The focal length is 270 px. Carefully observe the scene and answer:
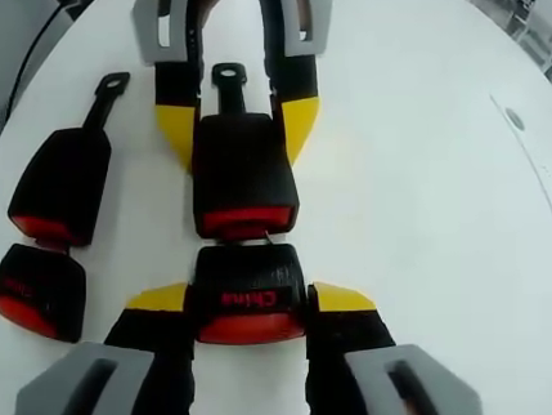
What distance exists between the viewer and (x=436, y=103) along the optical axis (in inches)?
9.97

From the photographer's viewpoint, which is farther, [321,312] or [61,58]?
[61,58]

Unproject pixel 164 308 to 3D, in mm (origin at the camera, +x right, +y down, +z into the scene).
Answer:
(-38, 37, 87)

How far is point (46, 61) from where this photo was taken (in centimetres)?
19.7

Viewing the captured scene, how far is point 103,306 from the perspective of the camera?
4.73 inches

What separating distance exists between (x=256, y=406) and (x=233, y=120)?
0.531 feet

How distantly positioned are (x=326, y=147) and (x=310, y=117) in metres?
0.053

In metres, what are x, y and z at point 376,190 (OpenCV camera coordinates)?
(0.073, -0.011, 0.188)

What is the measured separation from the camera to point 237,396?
0.114m

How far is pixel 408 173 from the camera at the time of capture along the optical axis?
20.1 centimetres

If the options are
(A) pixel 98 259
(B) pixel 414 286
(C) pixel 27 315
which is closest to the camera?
(C) pixel 27 315

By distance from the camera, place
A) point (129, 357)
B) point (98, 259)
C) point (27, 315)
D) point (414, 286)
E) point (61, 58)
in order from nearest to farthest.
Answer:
point (129, 357), point (27, 315), point (98, 259), point (414, 286), point (61, 58)

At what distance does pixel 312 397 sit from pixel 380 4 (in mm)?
506

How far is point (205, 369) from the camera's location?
0.387ft

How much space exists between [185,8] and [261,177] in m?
0.091

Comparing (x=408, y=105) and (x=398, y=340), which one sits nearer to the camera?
(x=398, y=340)

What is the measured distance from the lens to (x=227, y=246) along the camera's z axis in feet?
0.439

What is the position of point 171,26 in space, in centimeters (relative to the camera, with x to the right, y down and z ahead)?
(-4.6, -8.2, 9.8)

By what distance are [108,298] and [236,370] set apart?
0.077 m

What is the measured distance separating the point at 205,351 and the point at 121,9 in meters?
0.409

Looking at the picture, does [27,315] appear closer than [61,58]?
Yes

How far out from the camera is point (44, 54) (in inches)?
7.72

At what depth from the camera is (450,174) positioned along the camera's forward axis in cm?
21.2
